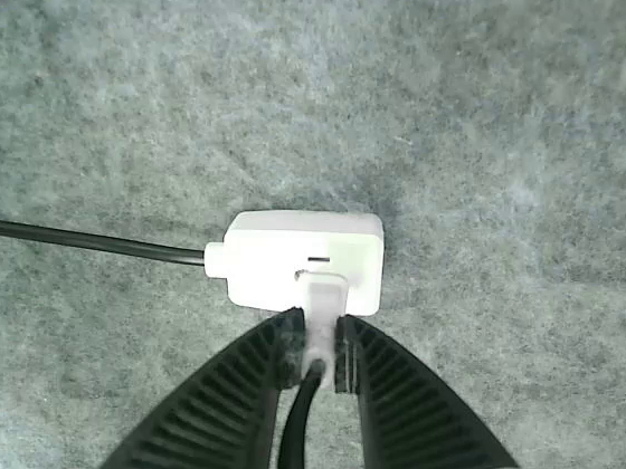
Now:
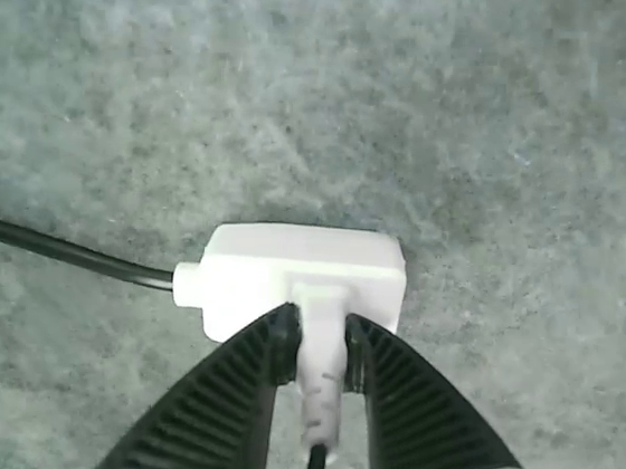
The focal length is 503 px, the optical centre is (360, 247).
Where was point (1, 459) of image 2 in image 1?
[74, 466]
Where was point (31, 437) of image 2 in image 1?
[94, 440]
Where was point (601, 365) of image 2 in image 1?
[542, 309]
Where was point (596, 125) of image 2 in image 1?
[452, 104]
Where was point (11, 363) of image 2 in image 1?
[73, 371]
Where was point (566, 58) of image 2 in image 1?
[410, 60]
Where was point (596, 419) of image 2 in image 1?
[559, 365]
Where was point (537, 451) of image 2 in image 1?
[517, 406]
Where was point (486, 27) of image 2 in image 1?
[347, 51]
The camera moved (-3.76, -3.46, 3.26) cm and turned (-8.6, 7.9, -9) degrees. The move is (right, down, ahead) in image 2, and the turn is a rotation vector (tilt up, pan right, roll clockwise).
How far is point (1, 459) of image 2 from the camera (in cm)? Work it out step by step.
In image 1: (74, 466)
Lens distortion: small
With the camera's turn undone = (74, 466) rotated by (8.6, -7.9, 9) degrees = (-37, 344)
Disparity in y = 344 - 459 = -115 px
Pixels from centre = 344 - 247 = 97 px
Depth = (focal length * move down - pixels from centre * move ahead) / disparity = (503 * (-3.46) - 97 * 3.26) / (-115) = (-1740.38 - 316.22) / (-115) = -2056.6 / (-115) = 17.9 cm
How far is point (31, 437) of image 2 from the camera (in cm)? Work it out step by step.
In image 1: (94, 440)
Lens distortion: small
With the camera's turn undone = (94, 440) rotated by (8.6, -7.9, 9) degrees = (-12, 320)
Disparity in y = 320 - 437 = -117 px
Pixels from centre = 320 - 247 = 73 px
Depth = (focal length * move down - pixels from centre * move ahead) / disparity = (503 * (-3.46) - 73 * 3.26) / (-117) = (-1740.38 - 237.98) / (-117) = -1978.36 / (-117) = 16.9 cm
